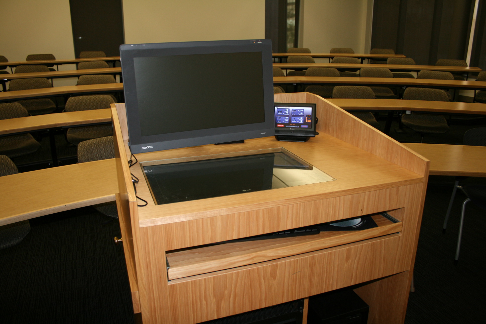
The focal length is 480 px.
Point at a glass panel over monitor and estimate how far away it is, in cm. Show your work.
Position in the image: (227, 175)
Edges: (146, 181), (332, 177)
Apparent span = sqrt((332 - 146)^2 + (181 - 177)^2) = 186 px
Real span: about 58.6 cm
Distance from the camera = focal length * real span / apparent span = 480 * 58.6 / 186 = 151.2 cm
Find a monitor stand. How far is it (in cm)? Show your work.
Position in the image: (291, 138)
Edges: (275, 137), (308, 138)
Apparent span = sqrt((308 - 275)^2 + (138 - 137)^2) = 33 px
Real span: about 12.8 cm
Distance from the camera = focal length * real span / apparent span = 480 * 12.8 / 33 = 186.2 cm
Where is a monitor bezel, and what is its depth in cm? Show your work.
Position in the image: (194, 134)
Edges: (126, 100), (271, 87)
Apparent span = sqrt((271 - 126)^2 + (100 - 87)^2) = 146 px
Real span: about 47.9 cm
Distance from the camera = focal length * real span / apparent span = 480 * 47.9 / 146 = 157.5 cm
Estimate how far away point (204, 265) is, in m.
1.33
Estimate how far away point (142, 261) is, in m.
1.25
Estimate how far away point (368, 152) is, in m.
1.70
